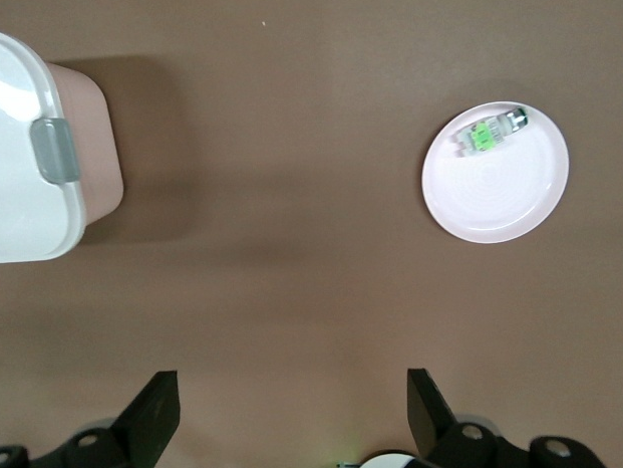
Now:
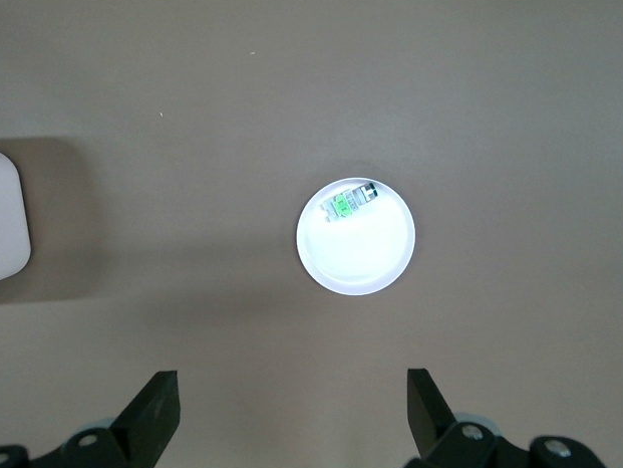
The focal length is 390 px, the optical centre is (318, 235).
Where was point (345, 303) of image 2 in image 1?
[472, 252]
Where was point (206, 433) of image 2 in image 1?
[307, 382]
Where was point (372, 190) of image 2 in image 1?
[522, 117]
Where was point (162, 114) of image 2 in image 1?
[265, 23]
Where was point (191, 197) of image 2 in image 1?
[298, 126]
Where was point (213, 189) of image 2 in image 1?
[324, 116]
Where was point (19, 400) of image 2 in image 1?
[120, 340]
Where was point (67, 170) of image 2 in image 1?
[157, 94]
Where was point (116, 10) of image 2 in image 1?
out of view
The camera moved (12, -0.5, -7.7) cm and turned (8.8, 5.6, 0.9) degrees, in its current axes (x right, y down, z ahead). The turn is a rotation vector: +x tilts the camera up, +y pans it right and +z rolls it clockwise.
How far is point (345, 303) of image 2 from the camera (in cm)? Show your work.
In image 1: (472, 252)
Lens distortion: small
Without the rotation = (472, 252) rotated by (-8.8, -5.6, -0.9) degrees = (432, 309)
Disparity in x = 432 - 345 = 87 px
Pixels from centre = 432 - 318 = 114 px
Depth = (focal length · move right - pixels from centre · move ahead) / disparity = (390 · 12 - 114 · (-7.7)) / 87 = (4680 - (-877.8)) / 87 = 5557.8 / 87 = 63.9 cm
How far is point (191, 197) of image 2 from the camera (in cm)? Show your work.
In image 1: (298, 126)
Lens distortion: small
Without the rotation = (298, 126) rotated by (-8.8, -5.6, -0.9) degrees = (259, 188)
Disparity in x = 259 - 191 = 68 px
Pixels from centre = 259 - 318 = -59 px
Depth = (focal length · move right - pixels from centre · move ahead) / disparity = (390 · 12 - (-59) · (-7.7)) / 68 = (4680 - 454.3) / 68 = 4225.7 / 68 = 62.1 cm
